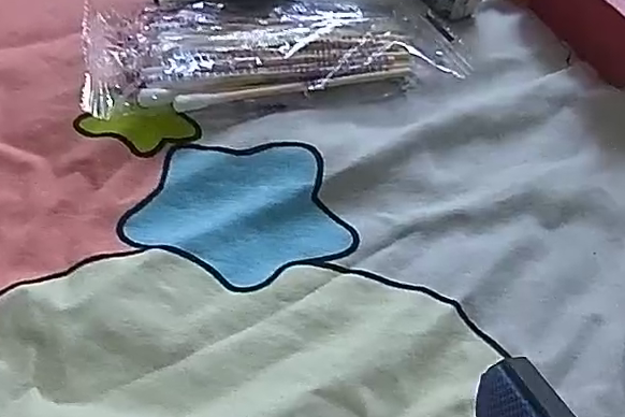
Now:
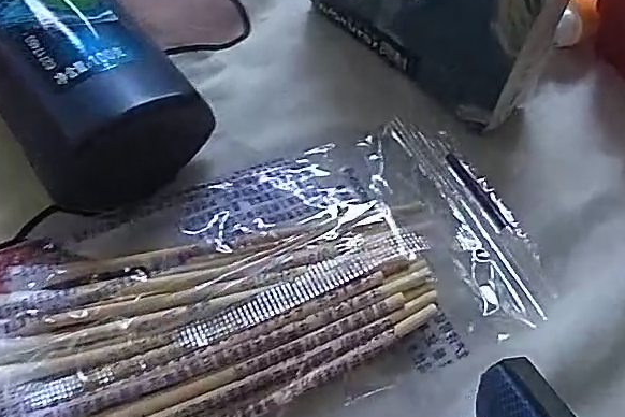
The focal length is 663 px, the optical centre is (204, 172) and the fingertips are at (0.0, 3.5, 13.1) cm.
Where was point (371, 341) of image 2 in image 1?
[374, 73]
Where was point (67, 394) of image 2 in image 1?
[206, 64]
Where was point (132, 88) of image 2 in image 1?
out of view
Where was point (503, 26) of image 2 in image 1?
out of view
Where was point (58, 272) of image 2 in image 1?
[210, 15]
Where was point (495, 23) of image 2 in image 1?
out of view
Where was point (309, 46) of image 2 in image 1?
out of view
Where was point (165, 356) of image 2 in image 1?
[266, 53]
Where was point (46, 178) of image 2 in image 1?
out of view
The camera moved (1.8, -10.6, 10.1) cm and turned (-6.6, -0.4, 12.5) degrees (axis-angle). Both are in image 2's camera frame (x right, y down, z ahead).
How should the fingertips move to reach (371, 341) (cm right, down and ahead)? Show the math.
In image 1: (374, 73)
Lens distortion: small
Corrected for the turn = (374, 73) rotated by (6.6, 0.4, -12.5) degrees = (349, -43)
Disparity in y = -43 - 341 = -384 px
Pixels from centre = -43 - 172 = -215 px
Depth = (focal length × move down - pixels from centre × move ahead) / disparity = (663 × (-10.6) - (-215) × 10.1) / (-384) = (-7027.8 - (-2171.5)) / (-384) = -4856.3 / (-384) = 12.6 cm
Right of the camera ≈ 3.3 cm
Down from the camera ≈ 3.4 cm
From the fingertips = (right, down, depth) - fingertips = (3.3, 3.4, 12.6) - (0.0, 3.5, 13.1) = (3.3, -0.1, -0.5) cm
If I closed now, would that point be between the fingertips? maybe
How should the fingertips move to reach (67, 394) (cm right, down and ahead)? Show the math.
In image 1: (206, 64)
Lens distortion: significant, but it mostly cancels in the depth
Corrected for the turn = (206, 64) rotated by (6.6, 0.4, -12.5) degrees = (178, -14)
Disparity in y = -14 - 394 = -408 px
Pixels from centre = -14 - 172 = -186 px
Depth = (focal length × move down - pixels from centre × move ahead) / disparity = (663 × (-10.6) - (-186) × 10.1) / (-408) = (-7027.8 - (-1878.6)) / (-408) = -5149.2 / (-408) = 12.6 cm
Right of the camera ≈ -2.8 cm
Down from the camera ≈ 4.5 cm
From the fingertips = (right, down, depth) - fingertips = (-2.8, 4.5, 12.6) - (0.0, 3.5, 13.1) = (-2.8, 1.0, -0.5) cm
If I closed now, would that point be between the fingertips? maybe
